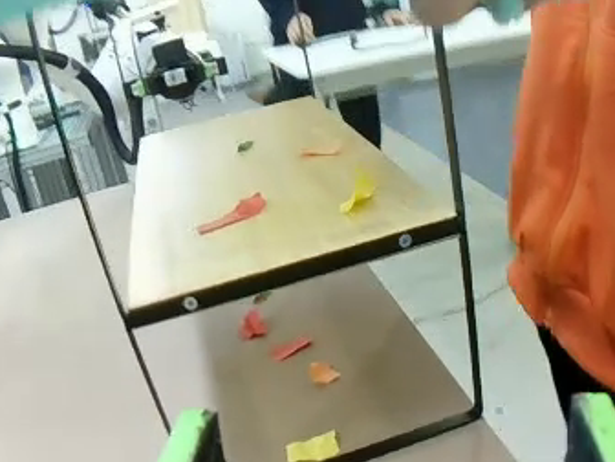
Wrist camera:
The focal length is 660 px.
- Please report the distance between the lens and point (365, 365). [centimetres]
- Around 53.7 cm.
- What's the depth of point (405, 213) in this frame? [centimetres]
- About 39.8 cm.
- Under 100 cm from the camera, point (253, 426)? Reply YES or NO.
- YES.
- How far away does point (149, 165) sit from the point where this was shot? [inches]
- The depth is 23.6 in.
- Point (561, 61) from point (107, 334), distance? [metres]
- Somewhere around 0.536 m.
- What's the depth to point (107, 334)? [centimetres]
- I'd estimate 66.5 cm.
